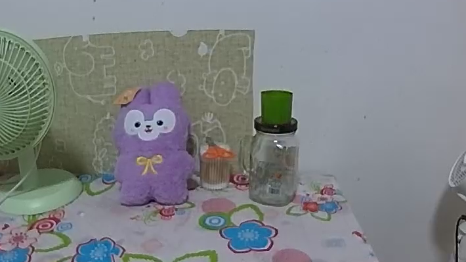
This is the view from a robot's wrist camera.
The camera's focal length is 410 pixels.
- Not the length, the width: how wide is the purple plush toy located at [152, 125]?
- 12.5 centimeters.
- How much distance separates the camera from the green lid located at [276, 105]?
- 62.9 centimeters.
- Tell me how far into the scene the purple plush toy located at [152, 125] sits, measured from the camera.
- 69.4 centimeters.
